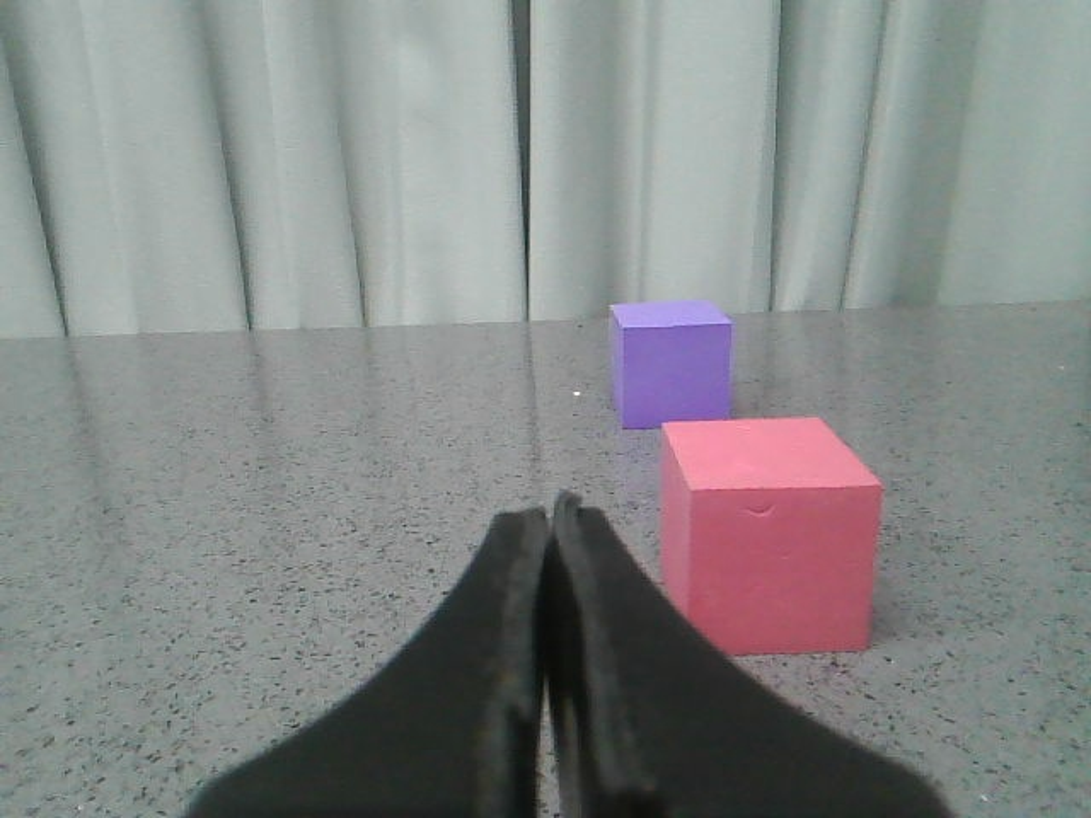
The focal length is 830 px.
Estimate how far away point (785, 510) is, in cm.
25.9
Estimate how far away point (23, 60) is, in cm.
65.5
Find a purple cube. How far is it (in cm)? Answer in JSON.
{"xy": [672, 363], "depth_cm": 46.2}
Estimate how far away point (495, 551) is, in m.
0.104
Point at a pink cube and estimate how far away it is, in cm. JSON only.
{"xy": [769, 534], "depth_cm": 26.2}
